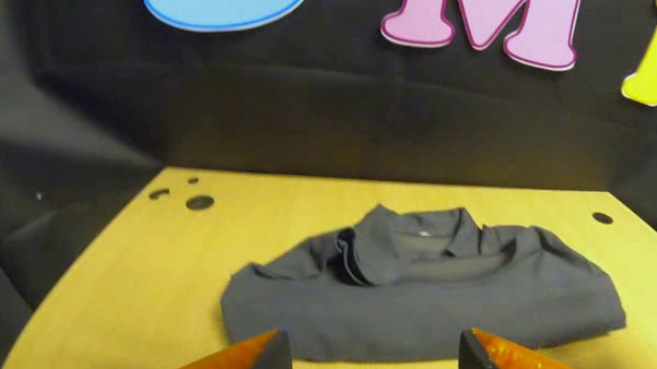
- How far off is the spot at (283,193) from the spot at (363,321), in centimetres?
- It comes to 35.7 centimetres.
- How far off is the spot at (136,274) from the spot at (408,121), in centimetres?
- It comes to 53.5 centimetres.
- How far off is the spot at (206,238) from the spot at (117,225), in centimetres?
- It comes to 17.7 centimetres.
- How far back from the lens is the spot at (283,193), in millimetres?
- I'd estimate 660 millimetres.
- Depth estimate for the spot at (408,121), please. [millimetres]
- Maybe 615 millimetres.
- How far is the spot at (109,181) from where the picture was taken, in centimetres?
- 70.1 centimetres from the camera.
